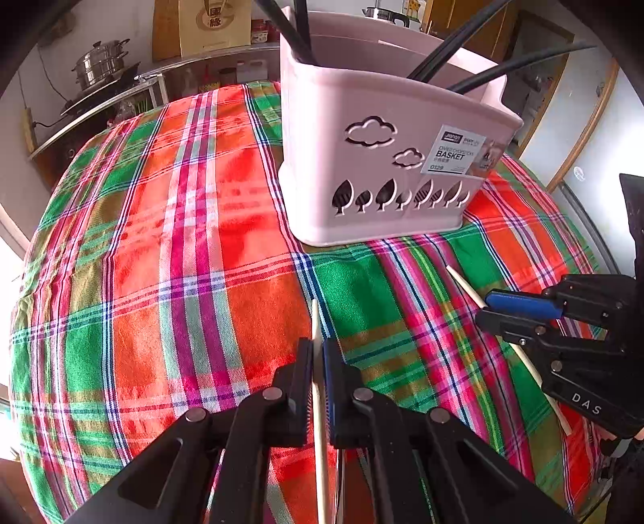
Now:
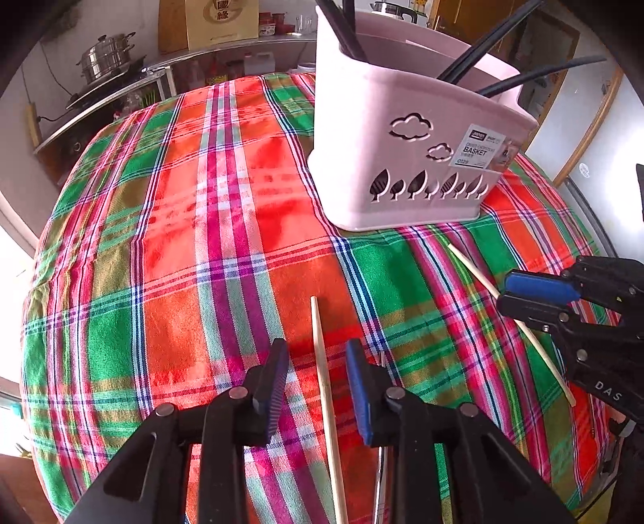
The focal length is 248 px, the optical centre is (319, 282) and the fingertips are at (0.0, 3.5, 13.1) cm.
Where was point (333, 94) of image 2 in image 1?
[291, 102]
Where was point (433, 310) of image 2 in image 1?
[402, 331]
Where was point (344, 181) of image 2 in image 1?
[305, 194]
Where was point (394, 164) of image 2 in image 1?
[356, 174]
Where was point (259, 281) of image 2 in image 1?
[216, 299]
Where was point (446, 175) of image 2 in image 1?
[419, 183]
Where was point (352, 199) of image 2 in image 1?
[315, 213]
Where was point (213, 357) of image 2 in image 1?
[171, 375]
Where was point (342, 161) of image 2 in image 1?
[301, 174]
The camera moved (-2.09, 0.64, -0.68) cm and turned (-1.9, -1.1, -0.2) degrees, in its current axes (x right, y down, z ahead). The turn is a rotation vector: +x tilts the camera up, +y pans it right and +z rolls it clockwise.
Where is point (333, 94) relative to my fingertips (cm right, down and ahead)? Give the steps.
Match in image 1: (291, 102)
Lens distortion: too large to triangulate
Depth ~ 11.1 cm
Right of the camera ~ 0.8 cm
Down from the camera ~ -10.6 cm
From the fingertips = (right, down, depth) - fingertips = (0.8, -10.6, 11.1) - (0.0, 3.5, 13.1) = (0.8, -14.1, -2.0) cm
Between the fingers? no
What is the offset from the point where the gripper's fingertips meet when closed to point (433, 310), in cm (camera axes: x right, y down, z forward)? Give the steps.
Match in image 1: (402, 331)
Lens distortion: too large to triangulate
Depth ~ 14.2 cm
Right of the camera ~ 7.1 cm
Down from the camera ~ 1.8 cm
From the fingertips = (right, down, depth) - fingertips = (7.1, 1.8, 14.2) - (0.0, 3.5, 13.1) = (7.1, -1.7, 1.1) cm
Between the fingers? no
